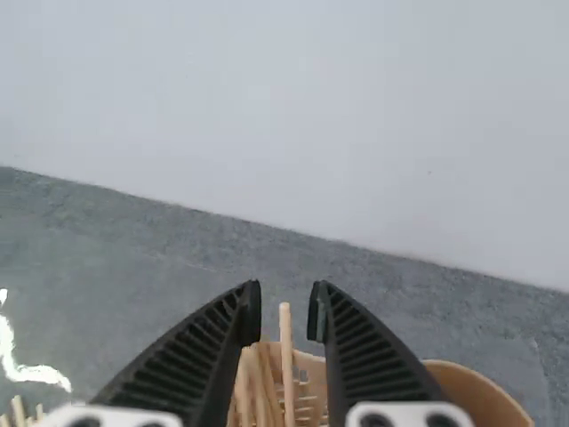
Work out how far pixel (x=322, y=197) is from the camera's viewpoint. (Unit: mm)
482 mm
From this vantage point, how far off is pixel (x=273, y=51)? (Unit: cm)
38.0 cm
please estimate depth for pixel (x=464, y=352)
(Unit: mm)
400 mm
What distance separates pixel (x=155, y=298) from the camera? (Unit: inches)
16.2 in
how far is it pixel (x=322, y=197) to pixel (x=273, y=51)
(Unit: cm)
17.6 cm
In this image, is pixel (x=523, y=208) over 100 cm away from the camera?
no
